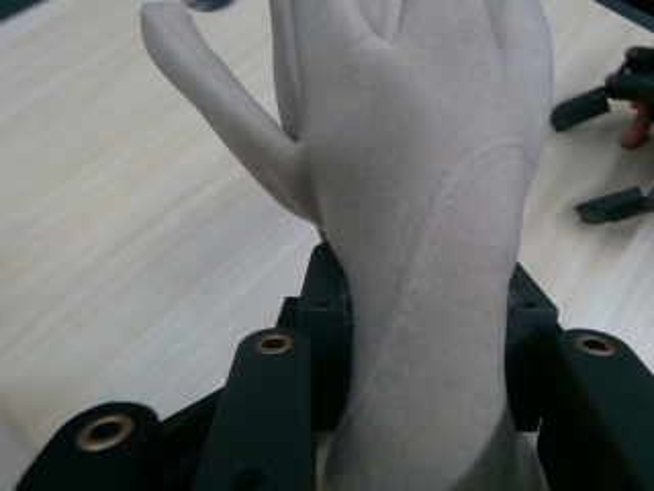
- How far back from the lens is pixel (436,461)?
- around 7.0 cm
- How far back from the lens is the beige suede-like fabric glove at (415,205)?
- around 7.7 cm
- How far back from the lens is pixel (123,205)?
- around 30.9 cm
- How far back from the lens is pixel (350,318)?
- around 8.3 cm
